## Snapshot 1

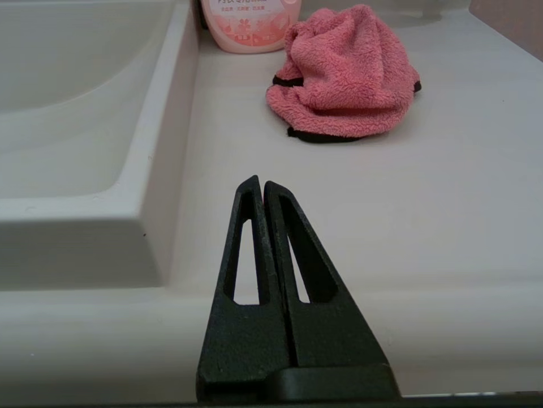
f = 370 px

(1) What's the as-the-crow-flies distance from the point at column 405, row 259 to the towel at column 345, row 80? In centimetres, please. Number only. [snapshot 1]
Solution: 14.4
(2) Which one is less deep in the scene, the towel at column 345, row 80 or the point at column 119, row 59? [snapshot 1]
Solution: towel at column 345, row 80
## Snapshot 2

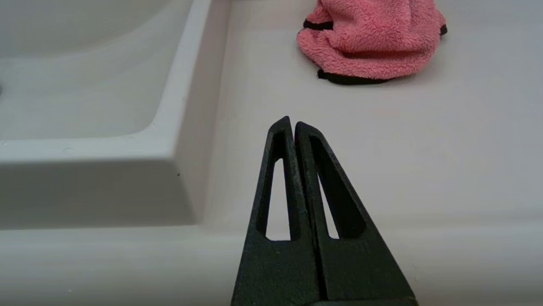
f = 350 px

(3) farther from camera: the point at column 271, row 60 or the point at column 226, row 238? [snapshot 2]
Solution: point at column 271, row 60
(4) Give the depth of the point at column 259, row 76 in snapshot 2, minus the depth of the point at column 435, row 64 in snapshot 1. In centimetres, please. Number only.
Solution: -9.4
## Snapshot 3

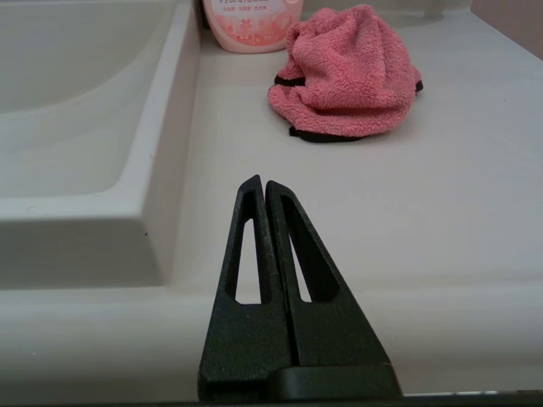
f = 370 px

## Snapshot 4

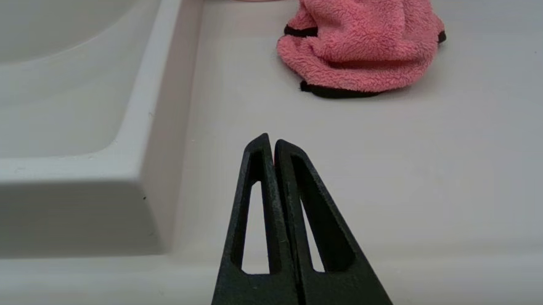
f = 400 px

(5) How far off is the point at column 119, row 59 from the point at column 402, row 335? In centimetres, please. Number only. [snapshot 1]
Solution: 36.5
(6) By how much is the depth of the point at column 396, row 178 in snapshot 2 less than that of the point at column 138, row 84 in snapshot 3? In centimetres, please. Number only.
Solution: 13.5
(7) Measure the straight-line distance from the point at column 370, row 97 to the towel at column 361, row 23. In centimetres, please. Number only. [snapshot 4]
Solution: 5.4
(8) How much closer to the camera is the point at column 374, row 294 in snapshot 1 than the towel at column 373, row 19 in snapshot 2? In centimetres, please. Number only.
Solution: 7.2
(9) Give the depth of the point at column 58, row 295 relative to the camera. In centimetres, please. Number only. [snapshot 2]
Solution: 18.6
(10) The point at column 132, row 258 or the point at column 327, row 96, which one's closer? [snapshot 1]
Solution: point at column 132, row 258
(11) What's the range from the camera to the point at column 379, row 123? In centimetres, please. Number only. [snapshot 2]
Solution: 26.6
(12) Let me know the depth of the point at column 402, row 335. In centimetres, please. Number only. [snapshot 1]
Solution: 19.9
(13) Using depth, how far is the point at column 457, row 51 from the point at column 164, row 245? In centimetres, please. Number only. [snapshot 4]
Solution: 29.5
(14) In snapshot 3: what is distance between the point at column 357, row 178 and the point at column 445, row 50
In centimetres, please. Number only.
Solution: 24.9
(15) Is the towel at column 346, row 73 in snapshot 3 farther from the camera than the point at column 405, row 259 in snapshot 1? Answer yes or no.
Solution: yes
